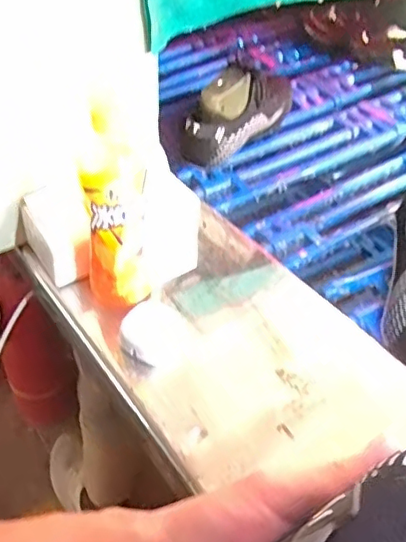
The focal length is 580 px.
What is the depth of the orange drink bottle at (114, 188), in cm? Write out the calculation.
Opposite edges: (108, 96), (118, 308)
Physical size ~ 19.9 cm
Size in pixels = sqrt((118 - 108)**2 + (308 - 96)**2) = 212 px
Distance = focal length * physical size / size in pixels = 580 * 19.9 / 212 = 54.4 cm
